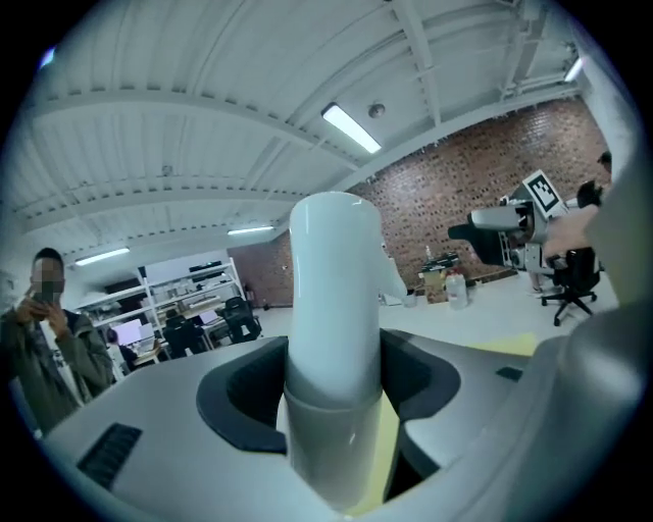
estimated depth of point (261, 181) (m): 2.426
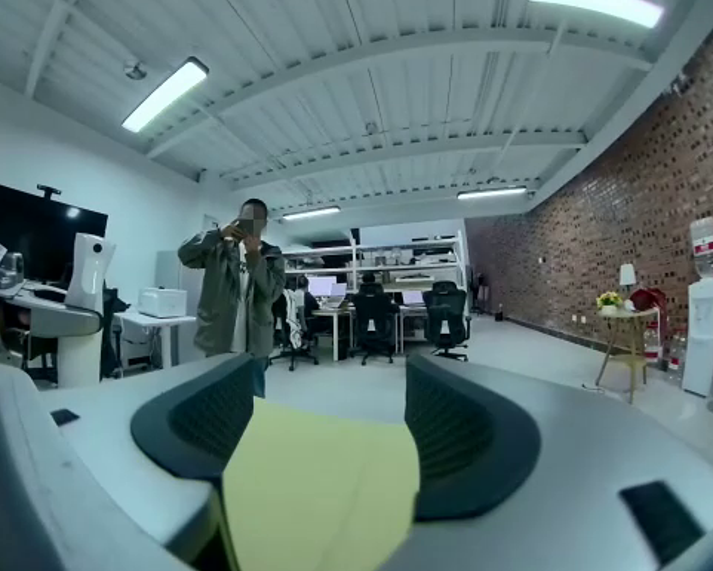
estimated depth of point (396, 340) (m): 3.521
